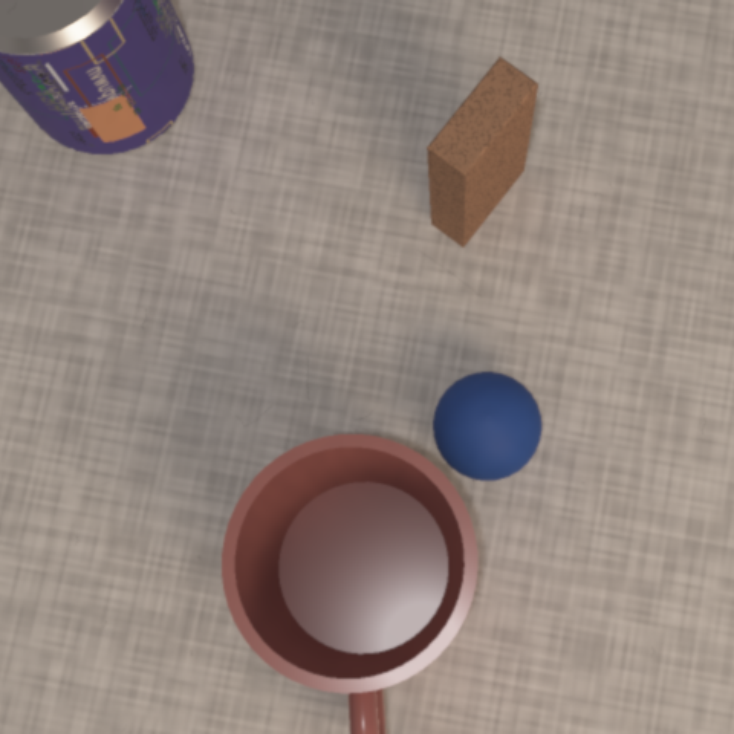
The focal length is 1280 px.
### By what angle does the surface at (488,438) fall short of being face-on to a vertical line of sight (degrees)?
20

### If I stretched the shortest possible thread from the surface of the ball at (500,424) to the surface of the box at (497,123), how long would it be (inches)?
2

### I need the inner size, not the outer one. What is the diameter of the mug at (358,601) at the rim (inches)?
3

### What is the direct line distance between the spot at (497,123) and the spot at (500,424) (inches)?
4

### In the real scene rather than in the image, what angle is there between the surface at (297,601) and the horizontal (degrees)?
1

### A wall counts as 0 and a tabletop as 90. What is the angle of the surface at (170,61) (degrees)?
0

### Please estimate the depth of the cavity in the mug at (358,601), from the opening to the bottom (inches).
3

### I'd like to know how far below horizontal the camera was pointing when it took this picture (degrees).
79

